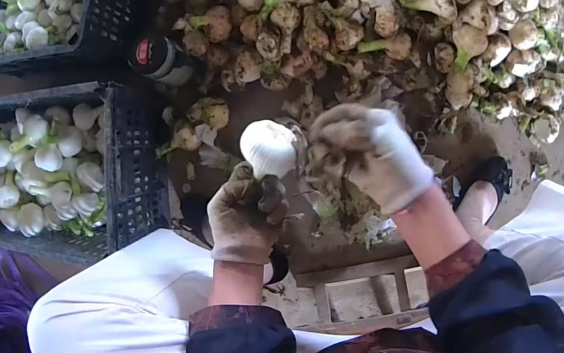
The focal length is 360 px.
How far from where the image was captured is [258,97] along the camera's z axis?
0.666 meters

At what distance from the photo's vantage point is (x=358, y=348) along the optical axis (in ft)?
1.323

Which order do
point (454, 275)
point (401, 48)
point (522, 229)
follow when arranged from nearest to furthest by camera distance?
1. point (454, 275)
2. point (522, 229)
3. point (401, 48)

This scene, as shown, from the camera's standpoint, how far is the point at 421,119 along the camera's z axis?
0.640 m

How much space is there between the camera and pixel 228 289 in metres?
0.391

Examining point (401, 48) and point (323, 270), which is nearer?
point (401, 48)

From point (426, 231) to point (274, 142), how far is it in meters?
0.177

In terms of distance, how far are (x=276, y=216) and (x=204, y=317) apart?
14.6 cm

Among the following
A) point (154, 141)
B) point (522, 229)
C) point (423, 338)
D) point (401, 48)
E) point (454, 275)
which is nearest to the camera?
point (454, 275)

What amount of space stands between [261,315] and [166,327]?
120 millimetres

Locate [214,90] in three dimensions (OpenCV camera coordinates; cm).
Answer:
(-13.1, -16.6, 66.7)

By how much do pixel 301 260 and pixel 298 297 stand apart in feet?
0.295

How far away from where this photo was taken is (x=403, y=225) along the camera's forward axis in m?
0.345

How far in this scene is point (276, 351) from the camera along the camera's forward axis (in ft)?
1.251

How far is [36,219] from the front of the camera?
603mm

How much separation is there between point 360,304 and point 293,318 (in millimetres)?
147

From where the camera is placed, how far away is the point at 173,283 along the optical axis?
1.520 feet

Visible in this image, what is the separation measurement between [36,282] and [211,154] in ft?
2.153

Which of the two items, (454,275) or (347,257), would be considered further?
(347,257)

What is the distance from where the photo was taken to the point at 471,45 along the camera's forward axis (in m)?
0.489

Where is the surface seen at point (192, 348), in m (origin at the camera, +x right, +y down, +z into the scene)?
(-0.104, 0.196, 0.365)

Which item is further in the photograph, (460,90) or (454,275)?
(460,90)

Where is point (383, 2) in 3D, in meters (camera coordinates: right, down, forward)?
(0.148, -0.260, 0.470)
